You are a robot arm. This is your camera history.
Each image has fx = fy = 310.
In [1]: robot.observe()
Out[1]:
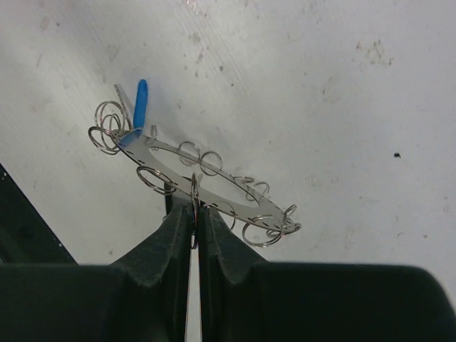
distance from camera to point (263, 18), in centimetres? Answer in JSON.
{"value_cm": 26.8}

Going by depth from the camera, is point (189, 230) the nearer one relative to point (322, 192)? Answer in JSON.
{"value": true}

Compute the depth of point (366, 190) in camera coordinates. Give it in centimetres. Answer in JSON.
{"value_cm": 32.9}

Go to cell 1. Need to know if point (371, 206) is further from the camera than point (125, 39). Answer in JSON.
{"value": true}

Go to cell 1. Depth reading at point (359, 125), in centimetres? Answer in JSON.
{"value_cm": 30.7}

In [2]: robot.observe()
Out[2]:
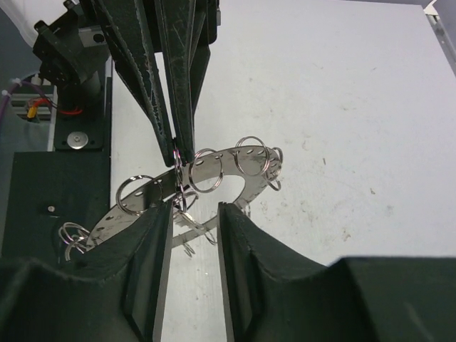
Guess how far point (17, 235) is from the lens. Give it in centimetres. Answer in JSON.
{"value_cm": 37.6}

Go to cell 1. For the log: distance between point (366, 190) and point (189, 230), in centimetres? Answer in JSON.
{"value_cm": 25.4}

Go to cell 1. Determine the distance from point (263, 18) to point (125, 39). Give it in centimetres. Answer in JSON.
{"value_cm": 12.0}

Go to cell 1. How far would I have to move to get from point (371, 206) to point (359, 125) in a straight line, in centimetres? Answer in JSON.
{"value_cm": 8.9}

